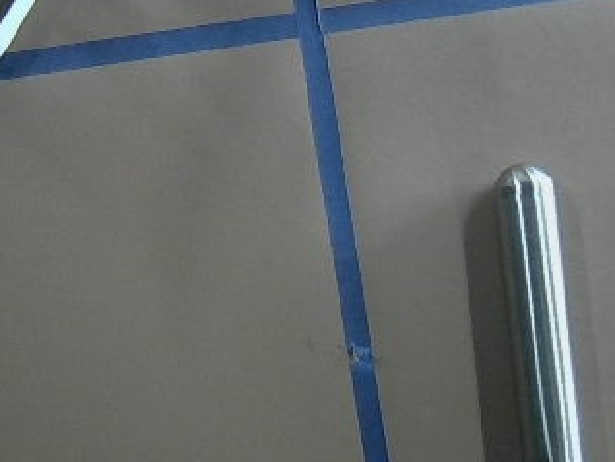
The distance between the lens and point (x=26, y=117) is 35.9 cm.
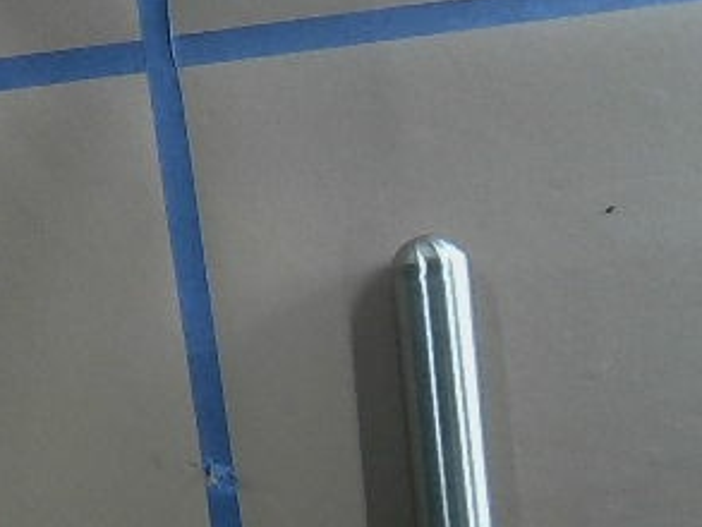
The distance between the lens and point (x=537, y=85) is 37.1 cm.
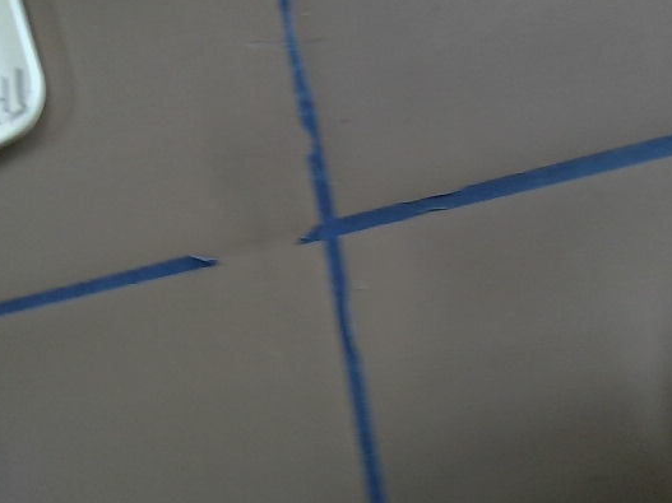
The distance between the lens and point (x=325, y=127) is 33.8 cm.
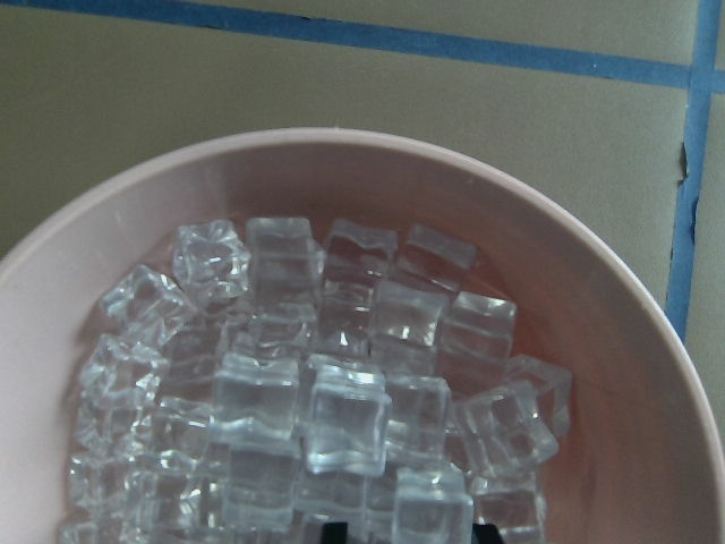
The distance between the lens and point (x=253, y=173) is 13.6 cm.
